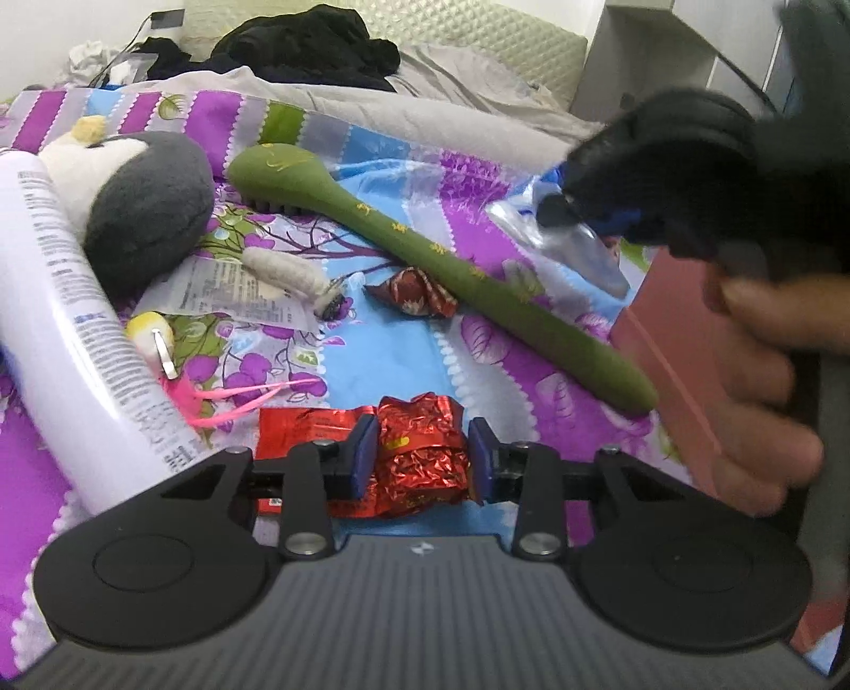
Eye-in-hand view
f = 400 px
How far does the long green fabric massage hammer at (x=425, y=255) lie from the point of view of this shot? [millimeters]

312 mm

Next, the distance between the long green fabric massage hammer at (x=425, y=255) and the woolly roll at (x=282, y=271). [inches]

4.5 in

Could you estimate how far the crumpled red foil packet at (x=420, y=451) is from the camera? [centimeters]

13.6 cm

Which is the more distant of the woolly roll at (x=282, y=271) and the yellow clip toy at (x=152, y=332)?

The woolly roll

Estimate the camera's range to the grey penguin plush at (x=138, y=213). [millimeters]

186 mm

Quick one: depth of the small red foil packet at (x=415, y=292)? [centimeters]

28.6 cm

